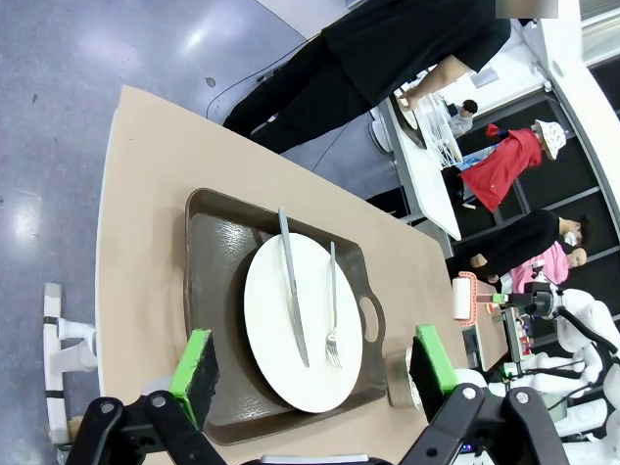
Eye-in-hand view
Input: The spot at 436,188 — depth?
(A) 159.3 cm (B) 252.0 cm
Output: A
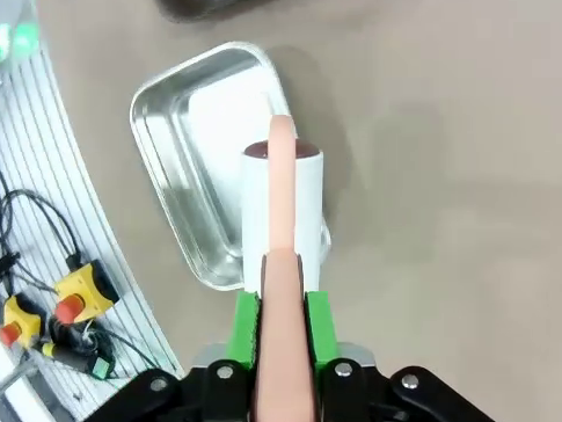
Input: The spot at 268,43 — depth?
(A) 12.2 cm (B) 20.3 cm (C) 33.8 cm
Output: C
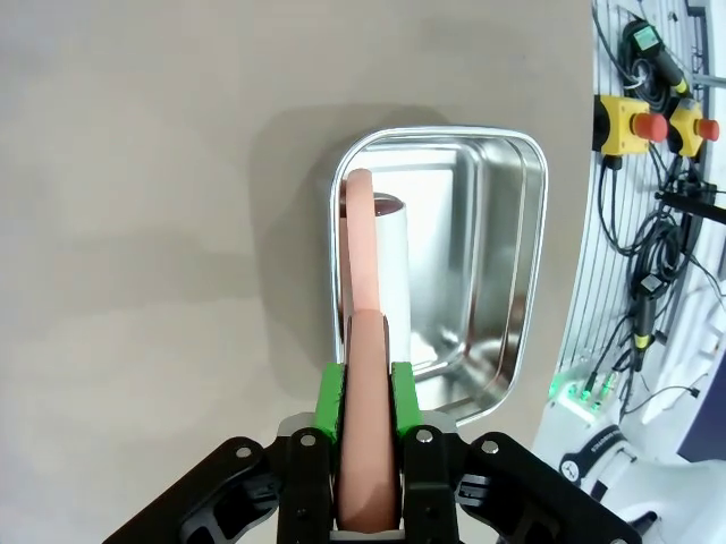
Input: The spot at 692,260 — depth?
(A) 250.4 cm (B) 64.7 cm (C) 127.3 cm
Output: B
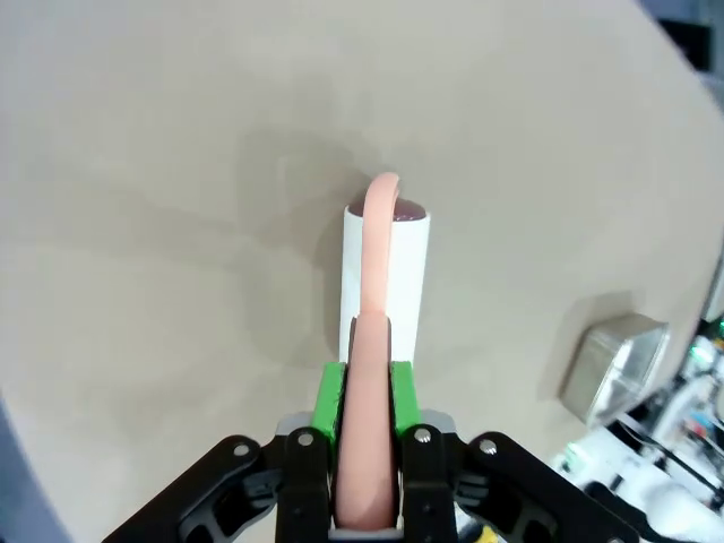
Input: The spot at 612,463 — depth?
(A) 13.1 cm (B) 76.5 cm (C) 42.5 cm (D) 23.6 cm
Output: B
